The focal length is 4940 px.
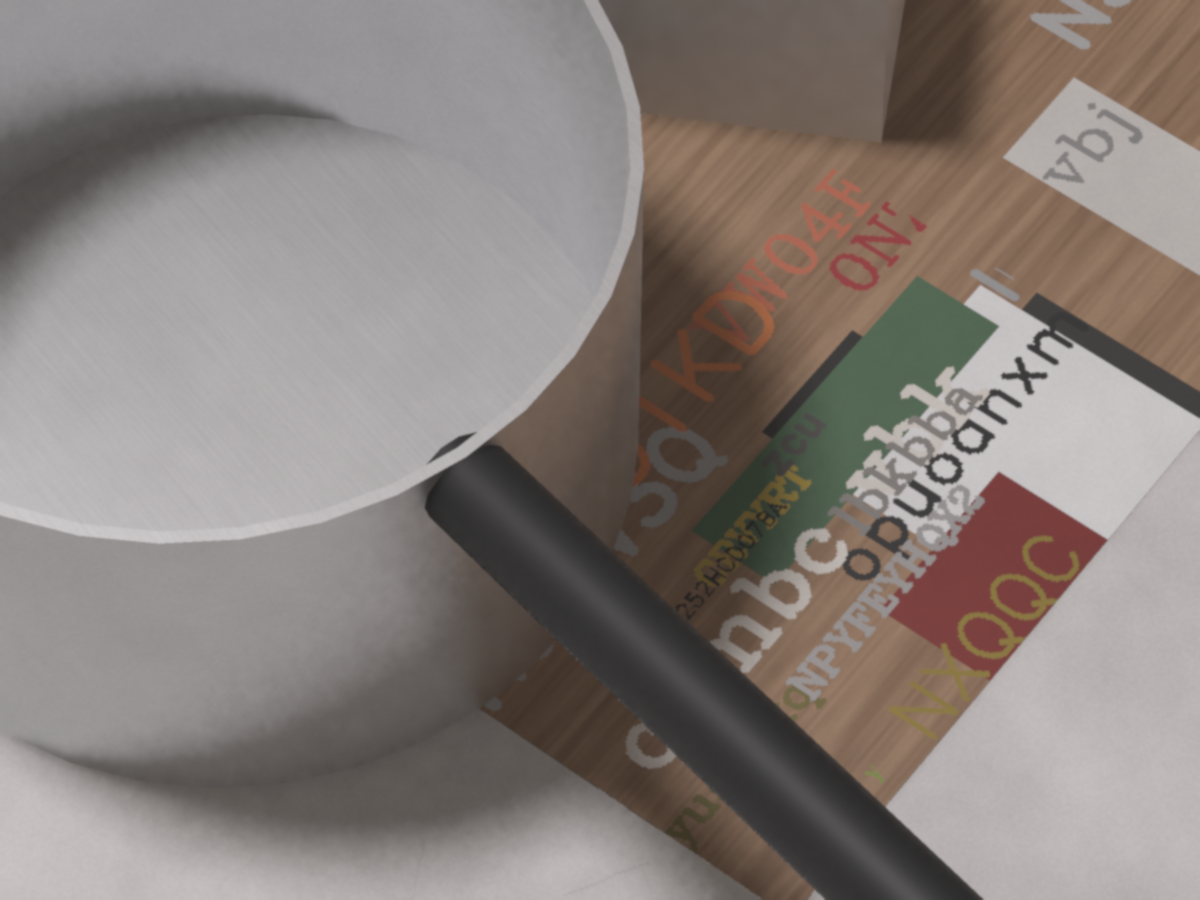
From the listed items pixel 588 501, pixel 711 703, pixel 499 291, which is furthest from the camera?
pixel 499 291

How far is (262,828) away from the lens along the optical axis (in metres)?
1.146

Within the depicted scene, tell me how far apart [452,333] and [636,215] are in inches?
5.03

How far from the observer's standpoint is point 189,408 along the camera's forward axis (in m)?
1.203

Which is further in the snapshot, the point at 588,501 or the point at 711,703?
the point at 588,501

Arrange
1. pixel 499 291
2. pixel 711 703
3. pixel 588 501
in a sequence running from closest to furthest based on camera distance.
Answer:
pixel 711 703 → pixel 588 501 → pixel 499 291

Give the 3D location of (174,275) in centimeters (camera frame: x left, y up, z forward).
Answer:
(10.5, 4.3, 122.4)

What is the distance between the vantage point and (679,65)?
1233 millimetres

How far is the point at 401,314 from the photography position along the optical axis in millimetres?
1217

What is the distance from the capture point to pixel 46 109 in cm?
122.6

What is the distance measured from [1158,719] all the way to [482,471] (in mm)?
192

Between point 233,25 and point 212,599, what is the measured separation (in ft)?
0.655

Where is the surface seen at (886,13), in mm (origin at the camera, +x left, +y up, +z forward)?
(-70, 106, 1201)

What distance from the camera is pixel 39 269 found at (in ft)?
4.023

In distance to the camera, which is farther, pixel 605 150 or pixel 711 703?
pixel 605 150

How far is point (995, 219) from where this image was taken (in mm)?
1233

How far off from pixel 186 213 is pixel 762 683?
195 mm

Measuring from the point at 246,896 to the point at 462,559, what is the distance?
0.101m

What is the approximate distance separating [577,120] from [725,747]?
0.717ft

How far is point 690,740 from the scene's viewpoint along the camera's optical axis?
1012 mm

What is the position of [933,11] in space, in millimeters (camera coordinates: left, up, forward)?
(-86, 113, 1268)

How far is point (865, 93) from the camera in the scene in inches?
48.42
